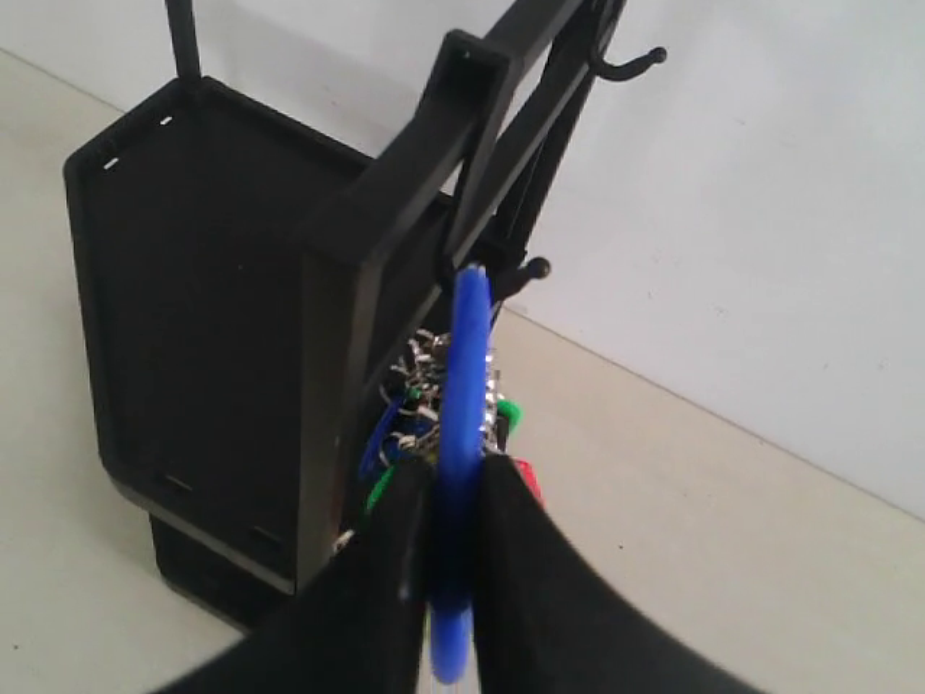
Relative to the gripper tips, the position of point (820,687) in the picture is lower.
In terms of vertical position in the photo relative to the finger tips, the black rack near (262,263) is further up.
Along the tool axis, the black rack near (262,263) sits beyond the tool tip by 10in.
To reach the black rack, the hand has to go left.
